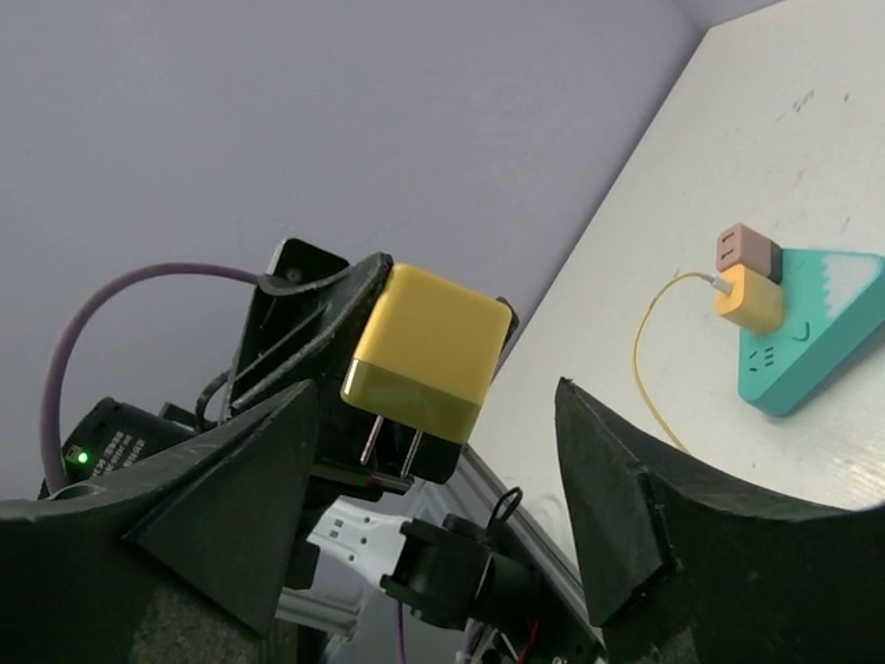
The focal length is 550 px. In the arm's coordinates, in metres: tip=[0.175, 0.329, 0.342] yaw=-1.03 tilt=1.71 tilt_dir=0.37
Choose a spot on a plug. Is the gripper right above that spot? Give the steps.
Plug: at (422, 353)
Where the gripper would land: (459, 410)
Error right in the picture ≈ 0.002 m
Error up in the picture ≈ 0.011 m
Picture right, in the arm's axes = (cos(yaw), sin(yaw)) = (cos(-1.03), sin(-1.03)) = (0.515, -0.857)
Picture up, in the arm's axes = (-sin(yaw), cos(yaw)) = (0.857, 0.515)
Move = error right · picture right + error up · picture up = 0.002 · (0.515, -0.857) + 0.011 · (0.857, 0.515) = (0.010, 0.004) m
New position = tip + move = (0.175, 0.329) + (0.010, 0.004) = (0.185, 0.333) m
Length of the move = √(0.010² + 0.004²) = 0.011 m
Lined up (within 0.02 m)? 0.011 < 0.02, so yes
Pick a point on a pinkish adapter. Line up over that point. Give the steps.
Pinkish adapter: at (747, 249)
Where the gripper would land: (459, 410)
Error right in the picture ≈ 0.058 m
Error up in the picture ≈ 0.275 m
Picture right, in the arm's axes = (cos(yaw), sin(yaw)) = (cos(-1.03), sin(-1.03)) = (0.515, -0.857)
Picture up, in the arm's axes = (-sin(yaw), cos(yaw)) = (0.857, 0.515)
Move = error right · picture right + error up · picture up = 0.058 · (0.515, -0.857) + 0.275 · (0.857, 0.515) = (0.266, 0.092) m
New position = tip + move = (0.175, 0.329) + (0.266, 0.092) = (0.441, 0.421) m
Length of the move = √(0.266² + 0.092²) = 0.281 m
Lined up before moving (within 0.02 m)? 0.281 ≥ 0.02, so no
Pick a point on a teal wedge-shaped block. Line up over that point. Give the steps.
Teal wedge-shaped block: at (816, 347)
Where the gripper would land: (459, 410)
Error right in the picture ≈ 0.048 m
Error up in the picture ≈ 0.191 m
Picture right, in the arm's axes = (cos(yaw), sin(yaw)) = (cos(-1.03), sin(-1.03)) = (0.515, -0.857)
Picture up, in the arm's axes = (-sin(yaw), cos(yaw)) = (0.857, 0.515)
Move = error right · picture right + error up · picture up = 0.048 · (0.515, -0.857) + 0.191 · (0.857, 0.515) = (0.188, 0.057) m
New position = tip + move = (0.175, 0.329) + (0.188, 0.057) = (0.363, 0.386) m
Length of the move = √(0.188² + 0.057²) = 0.196 m
Lined up before moving (within 0.02 m)? 0.196 ≥ 0.02, so no
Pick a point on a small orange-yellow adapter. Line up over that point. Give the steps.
Small orange-yellow adapter: at (750, 296)
Where the gripper would land: (459, 410)
Error right in the picture ≈ 0.039 m
Error up in the picture ≈ 0.234 m
Picture right, in the arm's axes = (cos(yaw), sin(yaw)) = (cos(-1.03), sin(-1.03)) = (0.515, -0.857)
Picture up, in the arm's axes = (-sin(yaw), cos(yaw)) = (0.857, 0.515)
Move = error right · picture right + error up · picture up = 0.039 · (0.515, -0.857) + 0.234 · (0.857, 0.515) = (0.221, 0.087) m
New position = tip + move = (0.175, 0.329) + (0.221, 0.087) = (0.396, 0.416) m
Length of the move = √(0.221² + 0.087²) = 0.238 m
Lined up before moving (within 0.02 m)? 0.238 ≥ 0.02, so no
